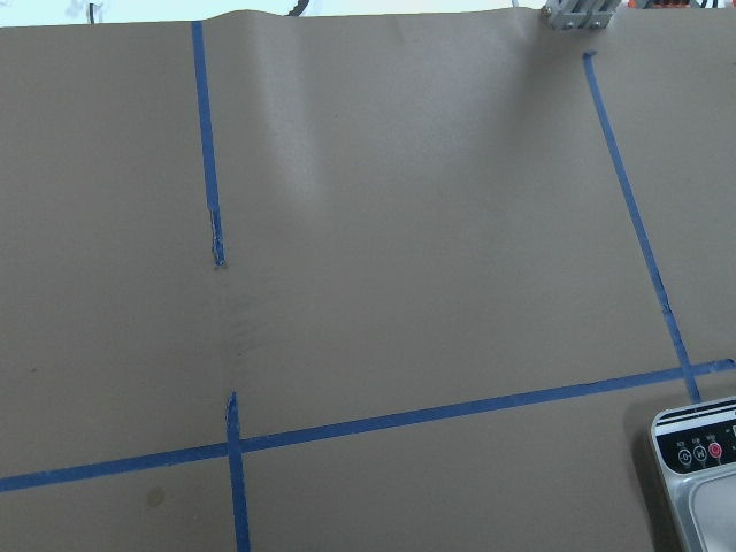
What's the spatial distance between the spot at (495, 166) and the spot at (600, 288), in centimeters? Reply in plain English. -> The distance separating the spot at (495, 166) and the spot at (600, 288) is roughly 15.2 centimetres.
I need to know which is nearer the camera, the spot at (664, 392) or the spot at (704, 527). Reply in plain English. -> Of the spot at (704, 527) and the spot at (664, 392), the one nearer the lens is the spot at (704, 527).
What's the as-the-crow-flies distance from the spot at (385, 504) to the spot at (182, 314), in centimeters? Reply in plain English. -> distance from the spot at (385, 504) to the spot at (182, 314) is roughly 22.2 centimetres
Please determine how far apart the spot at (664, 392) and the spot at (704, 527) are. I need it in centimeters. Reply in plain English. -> In the real scene, the spot at (664, 392) and the spot at (704, 527) are separated by 11.1 centimetres, point to point.
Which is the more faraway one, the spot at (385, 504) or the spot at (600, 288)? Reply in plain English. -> Between the spot at (385, 504) and the spot at (600, 288), the more distant from the lens is the spot at (600, 288).
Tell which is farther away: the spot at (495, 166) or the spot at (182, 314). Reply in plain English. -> Looking at the spot at (495, 166) and the spot at (182, 314), the one further back is the spot at (495, 166).
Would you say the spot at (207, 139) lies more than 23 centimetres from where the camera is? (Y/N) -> Y
